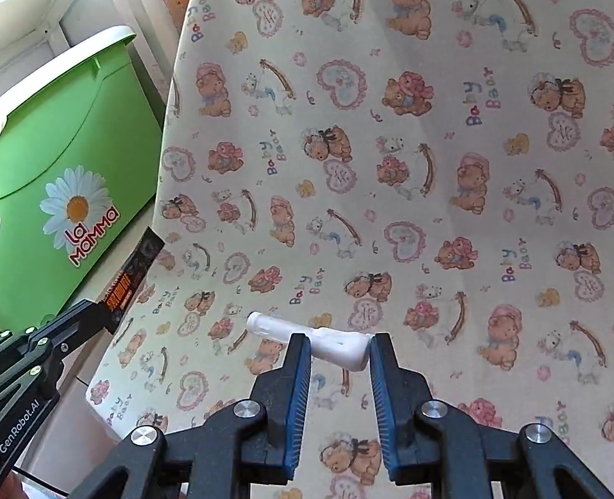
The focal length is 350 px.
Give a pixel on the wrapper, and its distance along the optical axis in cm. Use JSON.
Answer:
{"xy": [131, 278], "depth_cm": 20.7}

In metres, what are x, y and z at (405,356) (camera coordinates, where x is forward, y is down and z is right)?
(0.207, 0.069, 0.062)

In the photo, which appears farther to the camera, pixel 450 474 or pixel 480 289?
pixel 480 289

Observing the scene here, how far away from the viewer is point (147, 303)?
1.173 ft

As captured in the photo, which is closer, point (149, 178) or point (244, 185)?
point (244, 185)

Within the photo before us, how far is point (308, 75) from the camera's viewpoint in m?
0.213

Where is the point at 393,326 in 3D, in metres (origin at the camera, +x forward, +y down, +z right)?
(0.226, 0.053, 0.059)

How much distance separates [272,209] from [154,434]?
10.02 inches

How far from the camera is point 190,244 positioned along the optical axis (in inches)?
14.27

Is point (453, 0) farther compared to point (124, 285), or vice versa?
point (124, 285)

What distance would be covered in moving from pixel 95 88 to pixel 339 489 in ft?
1.688

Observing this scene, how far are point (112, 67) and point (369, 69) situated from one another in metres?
0.398

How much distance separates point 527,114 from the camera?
17.0 centimetres

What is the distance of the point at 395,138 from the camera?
0.218 metres

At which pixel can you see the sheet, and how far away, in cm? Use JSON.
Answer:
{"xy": [452, 156], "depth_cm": 21.0}

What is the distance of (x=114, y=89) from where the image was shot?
39.7cm

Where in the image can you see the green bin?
[32, 212]

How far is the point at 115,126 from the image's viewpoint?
415 mm

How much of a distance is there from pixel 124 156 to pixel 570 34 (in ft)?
1.716

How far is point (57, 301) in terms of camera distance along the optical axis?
14.56 inches
